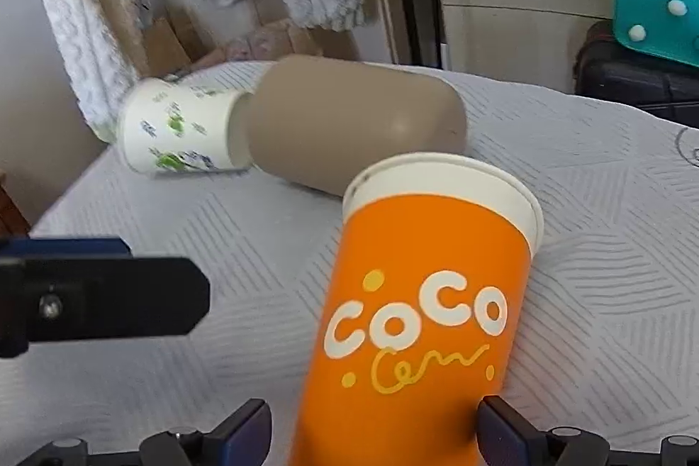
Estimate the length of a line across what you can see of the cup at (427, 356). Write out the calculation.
Physical size ≈ 6.4 cm
Endpoints: (319, 328), (503, 377)
Size in the image = √((503 − 319)² + (377 − 328)²) = 190 px
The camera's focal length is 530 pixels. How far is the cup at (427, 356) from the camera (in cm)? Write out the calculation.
Distance = focal length × physical size / size in the image = 530 × 6.4 / 190 = 17.9 cm
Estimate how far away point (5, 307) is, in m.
0.086
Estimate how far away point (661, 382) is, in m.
0.203
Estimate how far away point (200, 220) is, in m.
0.316
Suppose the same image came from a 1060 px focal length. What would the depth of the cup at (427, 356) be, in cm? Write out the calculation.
Distance = focal length × physical size / size in the image = 1060 × 6.4 / 190 = 35.7 cm
